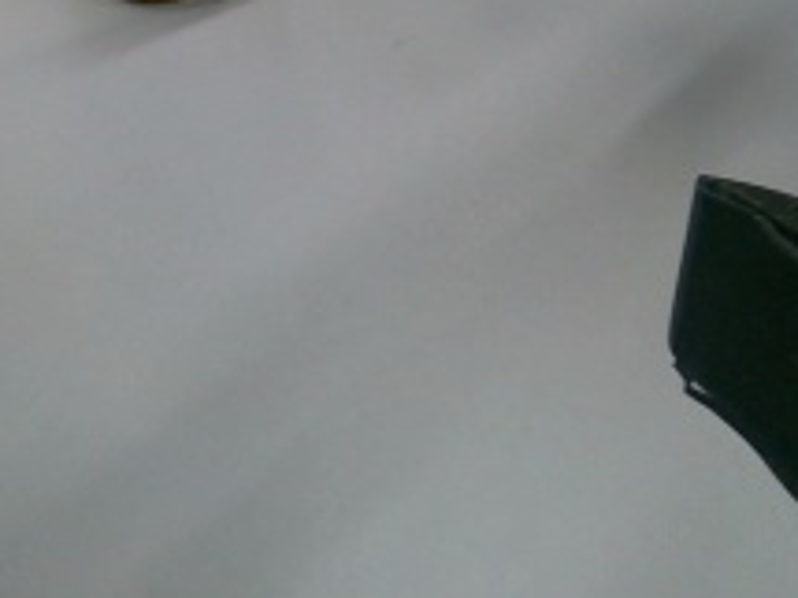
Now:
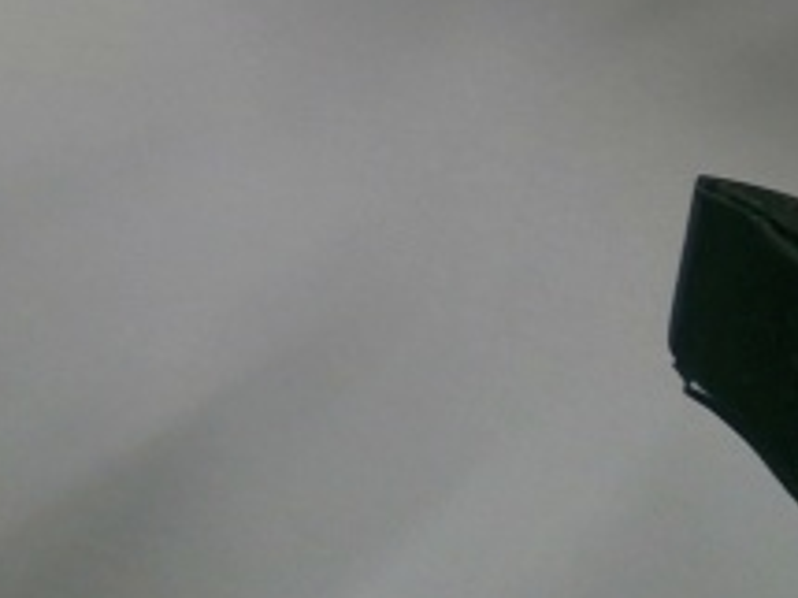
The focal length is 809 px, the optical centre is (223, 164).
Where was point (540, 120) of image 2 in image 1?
[404, 247]
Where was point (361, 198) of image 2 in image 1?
[216, 360]
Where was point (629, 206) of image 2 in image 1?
[491, 336]
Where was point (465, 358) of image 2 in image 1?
[314, 535]
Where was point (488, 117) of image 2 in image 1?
[351, 250]
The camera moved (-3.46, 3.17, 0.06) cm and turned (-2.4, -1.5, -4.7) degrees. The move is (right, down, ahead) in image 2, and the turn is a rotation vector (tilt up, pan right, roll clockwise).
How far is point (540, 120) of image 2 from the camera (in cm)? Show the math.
Same point in image 1: (404, 247)
Lens distortion: small
Without the rotation = (404, 247) rotated by (2.4, 1.5, 4.7) degrees = (420, 229)
Disparity in x = 420 - 540 = -120 px
Pixels from centre = 420 - 223 = 197 px
Depth = (focal length * move right - pixels from centre * move ahead) / disparity = (809 * (-3.46) - 197 * 0.06) / (-120) = (-2799.14 - 11.82) / (-120) = -2810.96 / (-120) = 23.4 cm
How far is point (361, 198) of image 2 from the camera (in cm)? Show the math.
Same point in image 1: (216, 360)
Lens distortion: small
Without the rotation = (216, 360) rotated by (2.4, 1.5, 4.7) degrees = (223, 324)
Disparity in x = 223 - 361 = -138 px
Pixels from centre = 223 - 223 = 0 px
Depth = (focal length * move right - pixels from centre * move ahead) / disparity = (809 * (-3.46) - 0 * 0.06) / (-138) = (-2799.14 - 0) / (-138) = -2799.14 / (-138) = 20.3 cm
